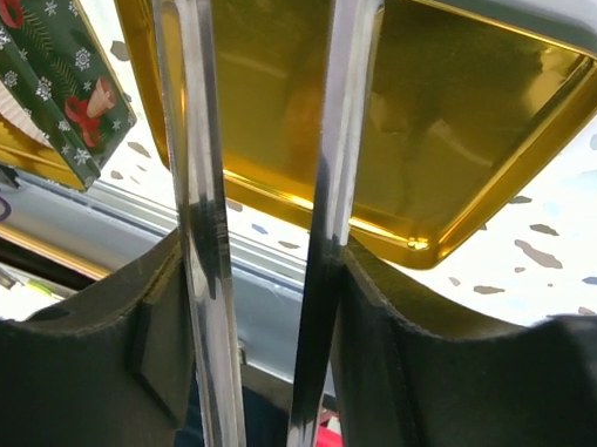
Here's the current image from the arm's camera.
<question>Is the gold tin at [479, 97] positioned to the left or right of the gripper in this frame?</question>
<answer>Right</answer>
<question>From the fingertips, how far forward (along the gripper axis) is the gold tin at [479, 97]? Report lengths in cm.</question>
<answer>5.0 cm</answer>
